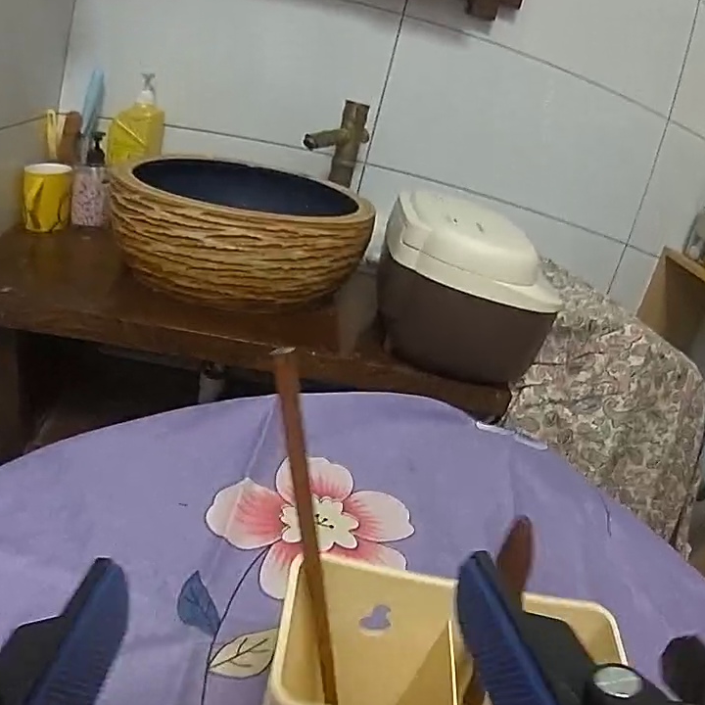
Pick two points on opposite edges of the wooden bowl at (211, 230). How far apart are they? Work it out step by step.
Physical size ≈ 33.9 cm
Edges: (109, 213), (361, 259)
Size in the image = √((361 − 109)² + (259 − 213)²) = 256 px
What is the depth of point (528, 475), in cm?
56.3
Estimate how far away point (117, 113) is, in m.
0.92
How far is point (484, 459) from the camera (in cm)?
57.2
